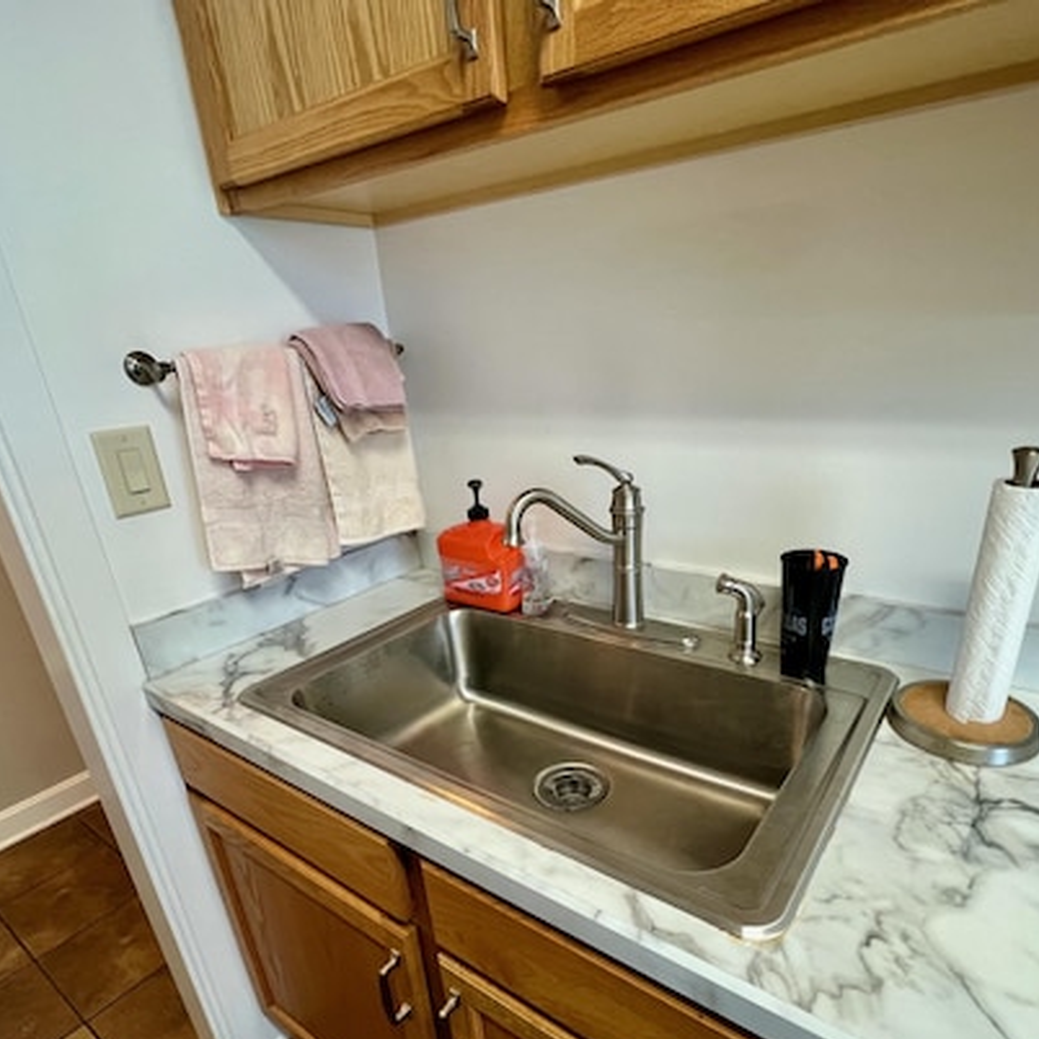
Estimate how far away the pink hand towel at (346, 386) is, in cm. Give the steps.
Edge pixels: (352, 322), (352, 441)
True size ≈ 20.4 cm
Apparent size = 441 - 322 = 119 px
Focal length ≈ 660 px
Depth = focal length × true size / apparent size = 660 × 20.4 / 119 = 113.1 cm
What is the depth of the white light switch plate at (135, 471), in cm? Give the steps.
Edge pixels: (119, 428), (144, 514)
True size ≈ 13.6 cm
Apparent size = √((144 - 119)² + (514 - 428)²) = 90 px
Depth = focal length × true size / apparent size = 660 × 13.6 / 90 = 99.7 cm
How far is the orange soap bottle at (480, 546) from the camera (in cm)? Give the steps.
Edge pixels: (479, 479), (479, 609)
True size ≈ 23.6 cm
Apparent size = 609 - 479 = 130 px
Depth = focal length × true size / apparent size = 660 × 23.6 / 130 = 119.8 cm
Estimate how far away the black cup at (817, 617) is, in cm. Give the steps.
Edge pixels: (817, 549), (792, 678)
True size ≈ 17.5 cm
Apparent size = √((817 - 792)² + (678 - 549)²) = 131 px
Depth = focal length × true size / apparent size = 660 × 17.5 / 131 = 88.2 cm
